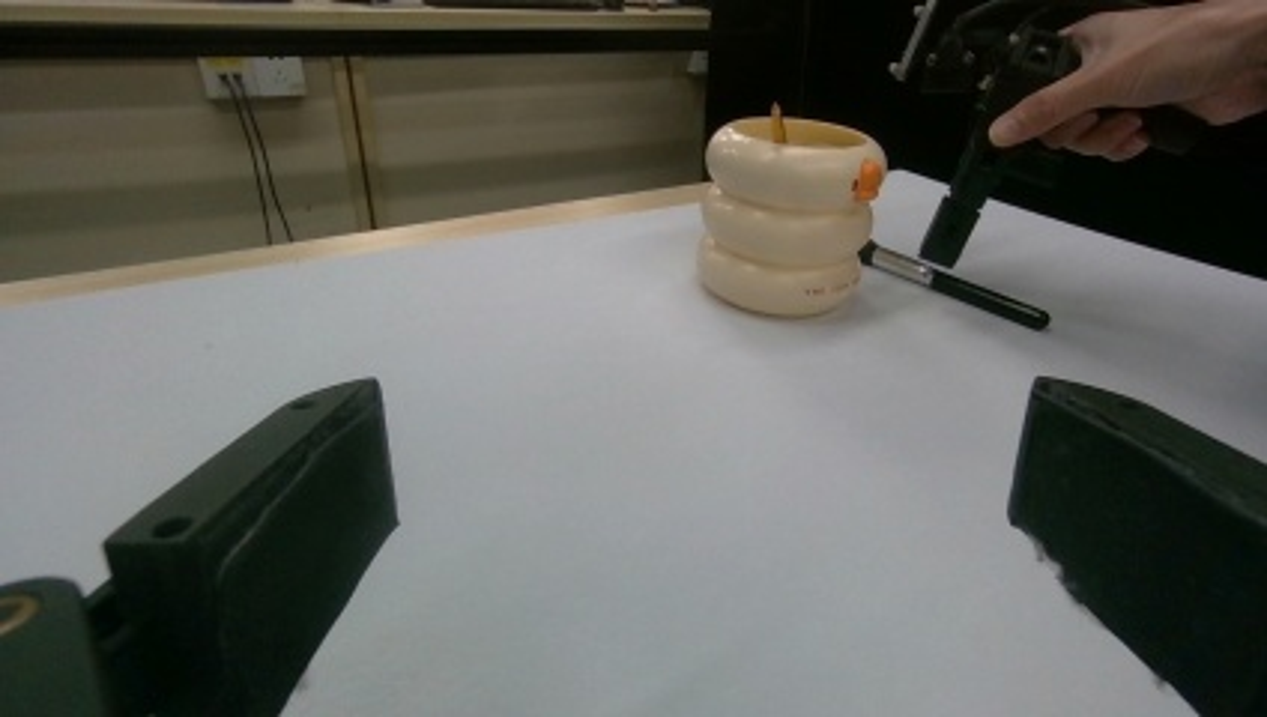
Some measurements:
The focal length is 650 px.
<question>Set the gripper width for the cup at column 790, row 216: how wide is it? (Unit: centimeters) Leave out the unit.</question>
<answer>9.4</answer>
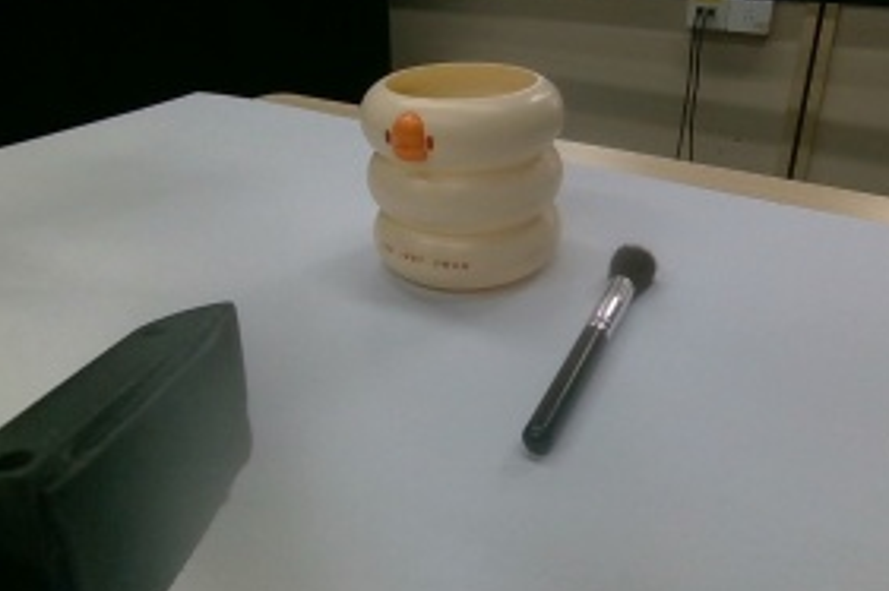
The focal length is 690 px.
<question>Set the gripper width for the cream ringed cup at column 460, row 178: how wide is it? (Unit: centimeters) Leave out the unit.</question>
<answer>9.7</answer>
